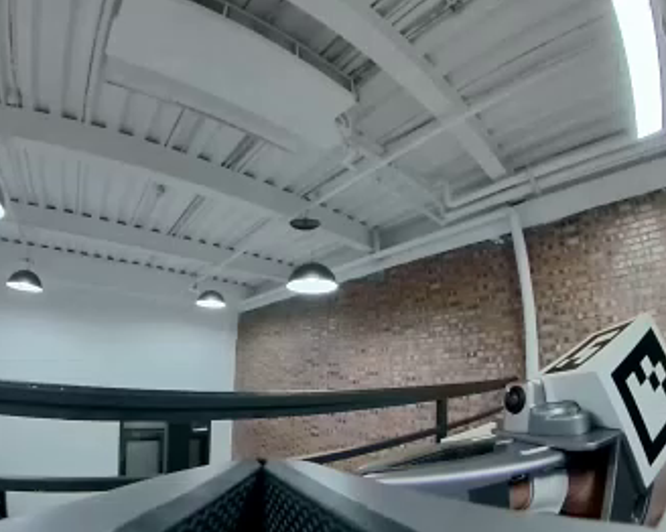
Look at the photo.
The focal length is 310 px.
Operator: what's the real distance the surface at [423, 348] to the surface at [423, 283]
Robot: 77 cm
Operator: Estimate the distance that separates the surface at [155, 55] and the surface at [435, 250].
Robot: 326 cm
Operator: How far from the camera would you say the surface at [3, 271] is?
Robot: 314 cm
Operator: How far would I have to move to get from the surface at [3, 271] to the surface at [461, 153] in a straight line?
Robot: 637 cm
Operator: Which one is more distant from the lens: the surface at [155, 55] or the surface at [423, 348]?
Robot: the surface at [423, 348]
